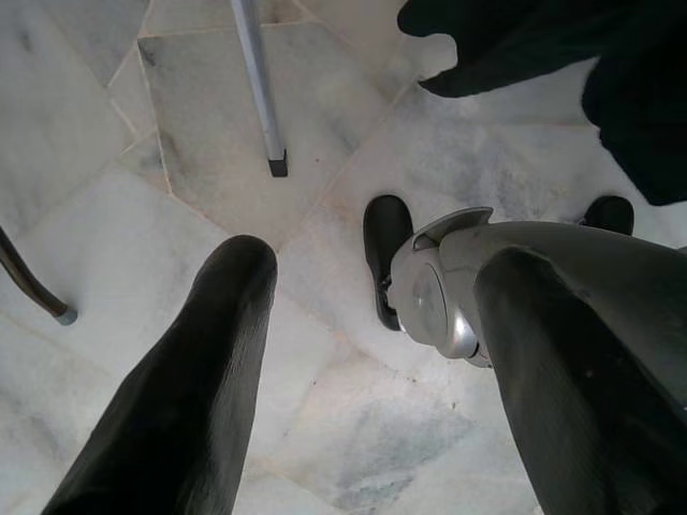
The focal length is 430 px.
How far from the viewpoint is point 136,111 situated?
1.882ft

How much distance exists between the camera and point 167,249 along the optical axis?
605mm

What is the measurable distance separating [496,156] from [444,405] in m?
0.368

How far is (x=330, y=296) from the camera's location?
0.619 metres

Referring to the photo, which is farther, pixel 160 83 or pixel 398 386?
pixel 398 386

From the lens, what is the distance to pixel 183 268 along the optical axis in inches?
24.01

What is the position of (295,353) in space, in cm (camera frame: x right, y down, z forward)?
(-7.0, 13.9, 63.1)

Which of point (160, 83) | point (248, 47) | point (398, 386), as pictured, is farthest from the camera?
point (398, 386)

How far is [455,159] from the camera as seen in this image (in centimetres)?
59.2

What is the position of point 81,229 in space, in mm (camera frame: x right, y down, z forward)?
(-366, -41, 598)

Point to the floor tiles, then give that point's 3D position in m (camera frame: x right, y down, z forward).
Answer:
(129, 246), at (-0.300, -0.017, 0.603)

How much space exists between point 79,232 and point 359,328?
415 mm

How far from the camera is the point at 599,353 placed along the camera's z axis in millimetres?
66

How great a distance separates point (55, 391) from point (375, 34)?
2.240 feet

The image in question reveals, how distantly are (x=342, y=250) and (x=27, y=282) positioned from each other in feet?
1.323

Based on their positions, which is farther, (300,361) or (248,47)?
(300,361)

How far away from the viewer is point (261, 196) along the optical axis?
59.4cm

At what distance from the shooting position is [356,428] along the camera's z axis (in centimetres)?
65.3
